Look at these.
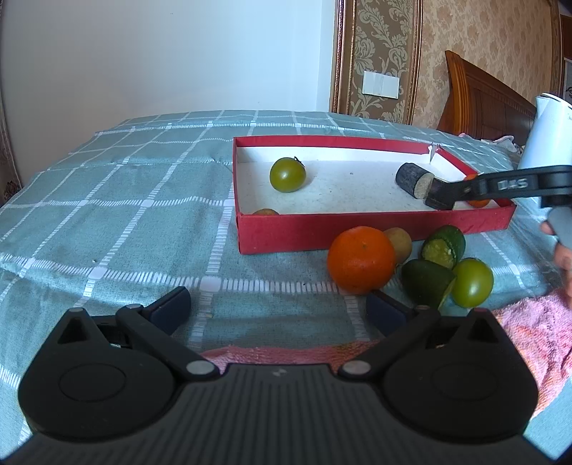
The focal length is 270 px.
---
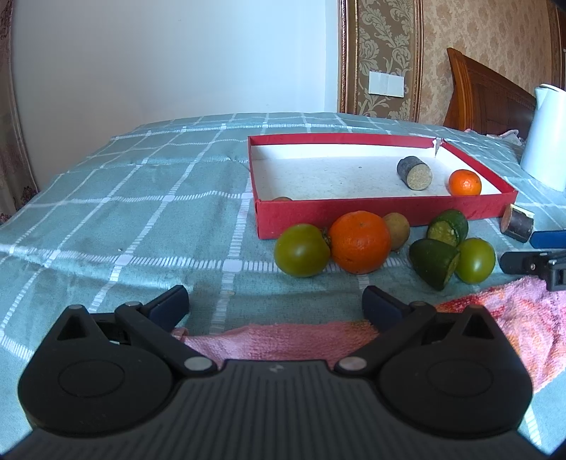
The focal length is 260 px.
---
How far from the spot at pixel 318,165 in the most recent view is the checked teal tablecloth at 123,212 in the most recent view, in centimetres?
23.9 cm
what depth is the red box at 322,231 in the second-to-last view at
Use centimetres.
18.3 cm
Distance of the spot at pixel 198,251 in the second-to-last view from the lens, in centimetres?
19.1 cm
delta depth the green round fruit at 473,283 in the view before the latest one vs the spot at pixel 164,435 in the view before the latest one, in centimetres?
10.2 cm
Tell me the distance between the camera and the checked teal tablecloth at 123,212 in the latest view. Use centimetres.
24.6 cm
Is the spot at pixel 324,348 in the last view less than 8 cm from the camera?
No
